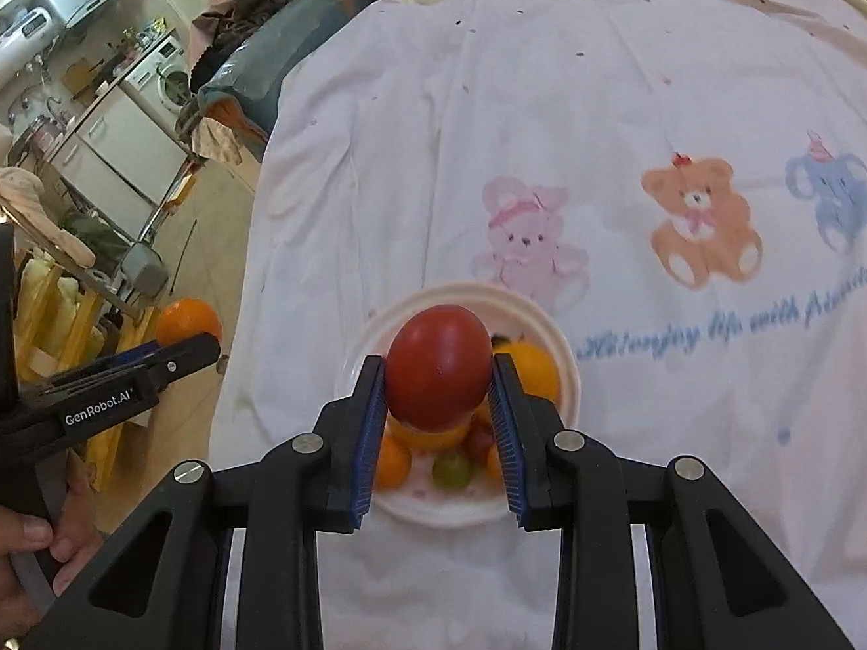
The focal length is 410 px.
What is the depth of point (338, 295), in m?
0.41
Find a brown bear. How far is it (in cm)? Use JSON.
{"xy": [707, 234], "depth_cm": 28.9}
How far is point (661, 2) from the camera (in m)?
0.49
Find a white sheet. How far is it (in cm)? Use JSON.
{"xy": [459, 107], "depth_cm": 48.2}
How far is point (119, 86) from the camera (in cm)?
177.8
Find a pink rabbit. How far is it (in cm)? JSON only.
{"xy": [528, 261], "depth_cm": 35.8}
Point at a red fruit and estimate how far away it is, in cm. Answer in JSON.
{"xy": [438, 365], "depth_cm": 10.7}
